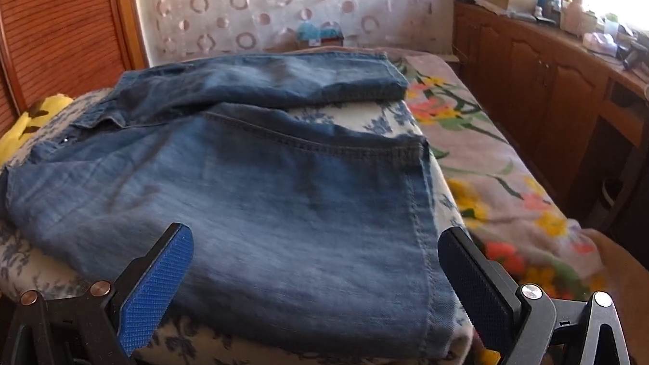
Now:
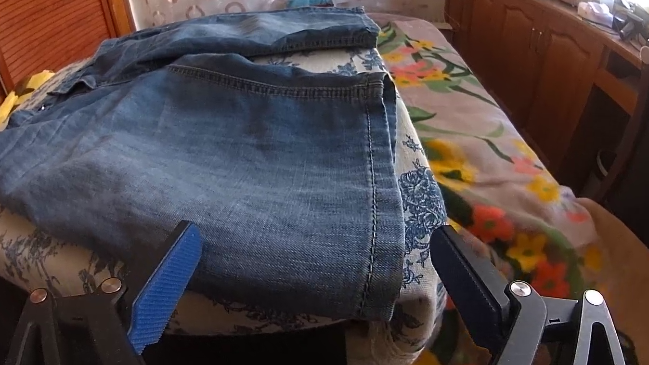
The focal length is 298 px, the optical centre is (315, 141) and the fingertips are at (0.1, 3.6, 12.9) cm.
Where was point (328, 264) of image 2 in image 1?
[399, 318]
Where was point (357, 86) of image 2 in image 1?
[399, 148]
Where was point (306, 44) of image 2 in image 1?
[340, 96]
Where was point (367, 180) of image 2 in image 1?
[416, 241]
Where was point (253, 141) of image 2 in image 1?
[305, 200]
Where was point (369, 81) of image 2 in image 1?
[409, 144]
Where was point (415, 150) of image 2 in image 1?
[450, 208]
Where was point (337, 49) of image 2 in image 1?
[368, 101]
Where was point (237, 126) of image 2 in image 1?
[286, 184]
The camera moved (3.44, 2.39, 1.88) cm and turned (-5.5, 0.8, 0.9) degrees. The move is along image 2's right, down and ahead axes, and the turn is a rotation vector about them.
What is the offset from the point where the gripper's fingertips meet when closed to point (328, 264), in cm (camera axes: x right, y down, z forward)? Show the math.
Match in image 1: (399, 318)
Lens distortion: too large to triangulate
Depth by eye ≈ 10.7 cm
Right of the camera ≈ 0.5 cm
Down from the camera ≈ 4.7 cm
From the fingertips = (right, down, depth) − fingertips = (0.5, 4.7, 10.7) − (0.1, 3.6, 12.9) = (0.4, 1.1, -2.2) cm
If I closed now, would that point be between the fingertips? yes
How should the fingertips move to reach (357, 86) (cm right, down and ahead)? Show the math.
Match in image 1: (399, 148)
Lens distortion: small
With the camera's turn undone = (399, 148) rotated by (5.5, -0.8, -0.9) degrees = (395, 118)
Disparity in x = 395 − 357 = 38 px
Pixels from centre = 395 − 315 = 80 px
Depth = (focal length × move right − pixels from centre × move ahead) ÷ disparity = (298 × 3.44 − 80 × 1.88) ÷ 38 = (1025.12 − 150.4) ÷ 38 = 874.72 ÷ 38 = 23.0 cm
Right of the camera = (x − centre x) × depth ÷ focal length = (357 − 315) × 23.0 ÷ 298 = 3.2 cm
Down from the camera = (y − centre y) × depth ÷ focal length = (86 − 141) × 23.0 ÷ 298 = -4.2 cm
From the fingertips = (right, down, depth) − fingertips = (3.2, -4.2, 23.0) − (0.1, 3.6, 12.9) = (3.1, -7.8, 10.1) cm
If I closed now, would that point be between the fingertips? no
